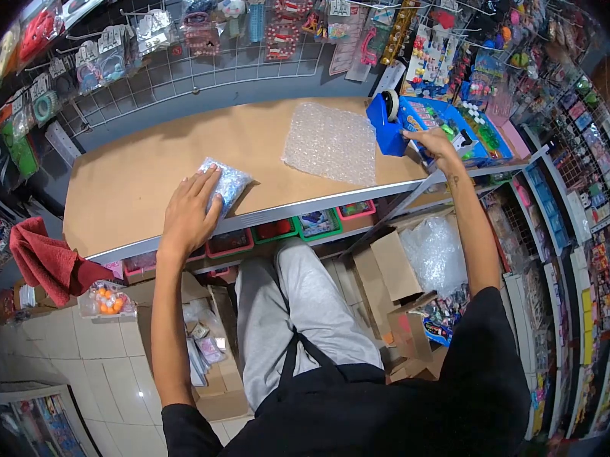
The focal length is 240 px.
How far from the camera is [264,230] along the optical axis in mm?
674

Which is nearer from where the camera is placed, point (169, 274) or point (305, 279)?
point (169, 274)

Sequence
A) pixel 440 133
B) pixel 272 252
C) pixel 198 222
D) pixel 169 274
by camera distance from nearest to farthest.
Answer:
pixel 169 274 → pixel 198 222 → pixel 440 133 → pixel 272 252

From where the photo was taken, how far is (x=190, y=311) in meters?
0.930

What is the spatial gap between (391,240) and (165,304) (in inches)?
23.82

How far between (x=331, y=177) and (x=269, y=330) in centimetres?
37.1

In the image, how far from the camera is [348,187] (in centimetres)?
46.0

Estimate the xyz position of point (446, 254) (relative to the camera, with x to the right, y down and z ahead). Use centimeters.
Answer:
(41.2, 7.4, 59.3)

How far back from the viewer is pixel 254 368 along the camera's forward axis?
448mm

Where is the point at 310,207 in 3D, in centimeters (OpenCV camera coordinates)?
(1.1, -4.3, 46.8)

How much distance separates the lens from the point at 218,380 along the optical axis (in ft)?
2.813

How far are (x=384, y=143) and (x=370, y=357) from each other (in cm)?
51.2

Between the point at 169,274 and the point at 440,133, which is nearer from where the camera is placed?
the point at 169,274

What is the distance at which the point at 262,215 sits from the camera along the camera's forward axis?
0.433 m

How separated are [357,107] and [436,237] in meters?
0.425

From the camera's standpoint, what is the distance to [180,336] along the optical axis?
11.69 inches

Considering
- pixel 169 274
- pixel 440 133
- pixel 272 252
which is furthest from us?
pixel 272 252

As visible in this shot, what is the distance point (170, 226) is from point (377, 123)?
50.8cm

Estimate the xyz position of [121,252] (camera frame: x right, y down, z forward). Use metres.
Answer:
(-0.357, 0.046, 0.353)

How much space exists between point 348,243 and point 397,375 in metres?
0.684

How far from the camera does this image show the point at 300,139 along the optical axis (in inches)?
19.14

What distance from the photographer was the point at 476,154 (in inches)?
21.73

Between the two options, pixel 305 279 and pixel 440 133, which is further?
pixel 305 279
